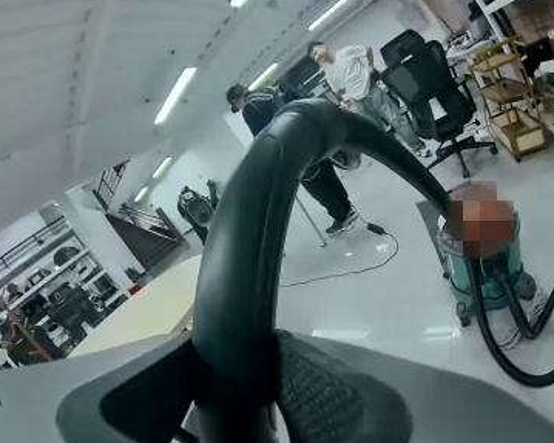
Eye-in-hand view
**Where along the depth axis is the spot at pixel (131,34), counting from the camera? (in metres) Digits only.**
1.724

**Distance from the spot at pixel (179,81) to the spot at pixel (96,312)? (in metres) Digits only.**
3.042

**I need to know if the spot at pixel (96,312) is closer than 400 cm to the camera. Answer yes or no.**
Yes.

